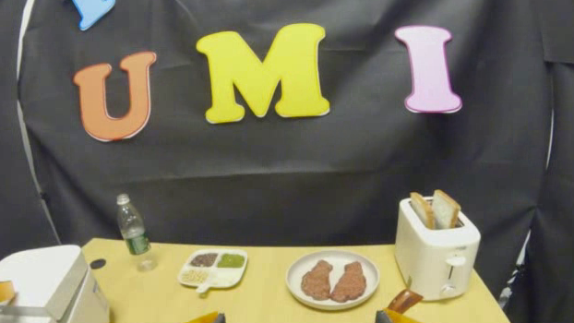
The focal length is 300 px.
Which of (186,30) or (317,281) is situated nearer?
(317,281)

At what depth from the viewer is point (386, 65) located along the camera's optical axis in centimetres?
77.0

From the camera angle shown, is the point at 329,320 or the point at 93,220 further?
the point at 93,220

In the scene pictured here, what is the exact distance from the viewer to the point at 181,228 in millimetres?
910

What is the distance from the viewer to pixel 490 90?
0.72 meters

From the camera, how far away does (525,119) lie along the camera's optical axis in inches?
27.92

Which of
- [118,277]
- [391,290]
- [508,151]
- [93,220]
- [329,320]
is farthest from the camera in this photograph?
[93,220]

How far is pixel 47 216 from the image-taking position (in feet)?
2.76

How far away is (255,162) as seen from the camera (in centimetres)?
85.6

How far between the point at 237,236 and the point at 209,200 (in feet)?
0.51

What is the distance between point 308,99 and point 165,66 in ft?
1.47

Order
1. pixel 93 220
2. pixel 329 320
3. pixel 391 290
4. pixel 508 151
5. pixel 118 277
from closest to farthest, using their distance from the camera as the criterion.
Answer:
1. pixel 329 320
2. pixel 391 290
3. pixel 118 277
4. pixel 508 151
5. pixel 93 220

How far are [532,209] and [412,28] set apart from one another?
77.4 cm

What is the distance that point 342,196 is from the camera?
849mm

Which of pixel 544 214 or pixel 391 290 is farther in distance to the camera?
pixel 544 214

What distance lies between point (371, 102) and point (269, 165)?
35.1 centimetres

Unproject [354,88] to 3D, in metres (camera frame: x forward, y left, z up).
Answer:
(0.793, -0.185, 0.235)

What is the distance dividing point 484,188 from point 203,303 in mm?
865

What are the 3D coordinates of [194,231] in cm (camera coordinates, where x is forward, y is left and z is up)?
(90.8, 30.2, -24.9)

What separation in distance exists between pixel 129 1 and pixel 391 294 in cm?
123.0

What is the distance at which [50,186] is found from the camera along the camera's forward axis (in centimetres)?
86.3

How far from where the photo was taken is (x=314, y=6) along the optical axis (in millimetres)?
760

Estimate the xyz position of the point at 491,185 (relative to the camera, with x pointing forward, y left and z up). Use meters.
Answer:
(0.771, -0.638, -0.059)
